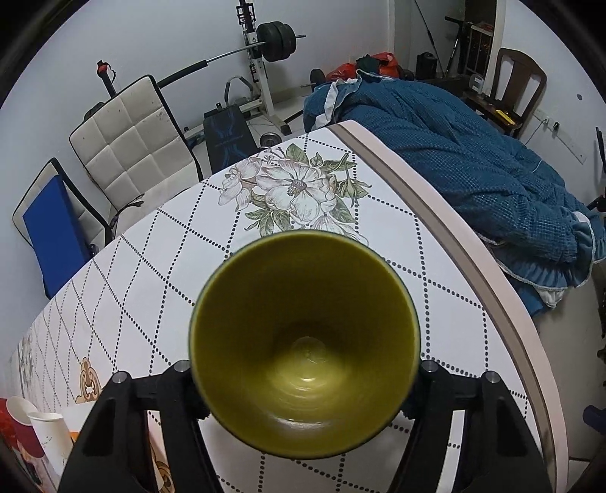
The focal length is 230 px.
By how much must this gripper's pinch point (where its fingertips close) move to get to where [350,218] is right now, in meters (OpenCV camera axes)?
(0.043, -0.072, 0.083)

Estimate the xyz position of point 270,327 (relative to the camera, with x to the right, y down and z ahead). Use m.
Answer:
(-0.016, 0.032, 0.106)

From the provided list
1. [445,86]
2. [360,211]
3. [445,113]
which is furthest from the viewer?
[445,86]

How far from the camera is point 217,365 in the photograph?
75 millimetres

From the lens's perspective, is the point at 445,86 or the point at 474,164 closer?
the point at 474,164

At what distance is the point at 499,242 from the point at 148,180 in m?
1.34

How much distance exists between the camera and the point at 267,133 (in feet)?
4.61

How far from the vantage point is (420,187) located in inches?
8.71

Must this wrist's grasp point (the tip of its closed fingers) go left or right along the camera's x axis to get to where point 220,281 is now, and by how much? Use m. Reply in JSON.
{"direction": "left", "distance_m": 0.029}

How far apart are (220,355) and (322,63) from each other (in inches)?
94.01

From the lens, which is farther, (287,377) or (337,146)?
(337,146)

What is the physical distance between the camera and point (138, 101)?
0.51 meters

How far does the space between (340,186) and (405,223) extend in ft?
0.26

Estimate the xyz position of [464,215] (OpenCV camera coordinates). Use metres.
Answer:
(0.580, -0.154, 0.692)

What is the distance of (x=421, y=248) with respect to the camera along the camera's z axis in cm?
19.2

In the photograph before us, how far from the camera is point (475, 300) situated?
163mm

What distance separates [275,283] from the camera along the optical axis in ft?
0.31

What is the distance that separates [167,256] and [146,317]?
0.07m

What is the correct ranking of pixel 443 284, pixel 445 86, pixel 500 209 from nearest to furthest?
1. pixel 443 284
2. pixel 500 209
3. pixel 445 86

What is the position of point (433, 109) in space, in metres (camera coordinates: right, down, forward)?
(0.623, -0.717, 0.833)

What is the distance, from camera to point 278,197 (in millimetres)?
235

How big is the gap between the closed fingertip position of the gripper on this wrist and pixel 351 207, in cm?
13.1

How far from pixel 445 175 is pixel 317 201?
0.73m

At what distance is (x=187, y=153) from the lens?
0.75 metres

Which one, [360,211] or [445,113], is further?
[445,113]

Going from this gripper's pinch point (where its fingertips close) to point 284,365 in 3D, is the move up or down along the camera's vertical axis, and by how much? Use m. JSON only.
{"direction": "down", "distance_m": 0.021}
